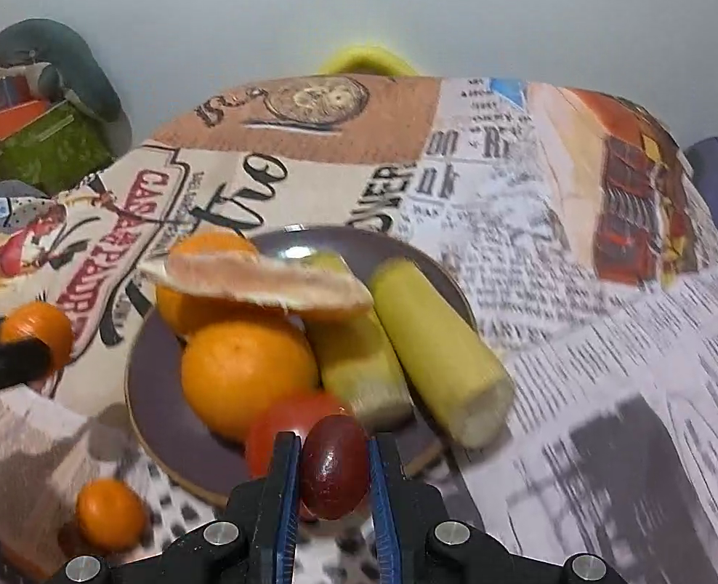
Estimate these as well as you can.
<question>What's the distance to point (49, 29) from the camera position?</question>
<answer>41.8 inches.</answer>
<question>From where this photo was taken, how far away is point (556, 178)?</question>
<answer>13.7 inches.</answer>
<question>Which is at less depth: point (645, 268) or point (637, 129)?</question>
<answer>Point (645, 268).</answer>
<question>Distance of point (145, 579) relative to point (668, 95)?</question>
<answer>59.6 inches.</answer>
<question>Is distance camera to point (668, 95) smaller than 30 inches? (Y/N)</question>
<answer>N.</answer>
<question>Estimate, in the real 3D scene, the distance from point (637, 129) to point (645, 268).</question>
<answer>10.5 inches.</answer>
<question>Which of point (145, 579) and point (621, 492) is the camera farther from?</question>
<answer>Point (621, 492).</answer>
